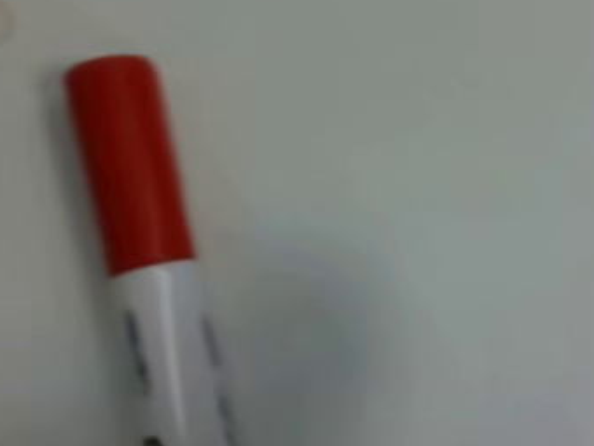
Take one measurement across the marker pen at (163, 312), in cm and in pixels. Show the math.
Real span ≈ 1.4 cm
Opposite edges: (122, 322), (204, 304)
Apparent span = √((204 − 122)² + (322 − 304)²) = 84 px
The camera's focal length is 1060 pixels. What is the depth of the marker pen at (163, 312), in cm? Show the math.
Depth = focal length × real span / apparent span = 1060 × 1.4 / 84 = 17.7 cm
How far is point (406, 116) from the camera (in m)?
0.206
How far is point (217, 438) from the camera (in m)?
0.176
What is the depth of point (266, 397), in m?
0.189
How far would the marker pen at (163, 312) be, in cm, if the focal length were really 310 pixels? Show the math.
Depth = focal length × real span / apparent span = 310 × 1.4 / 84 = 5.2 cm
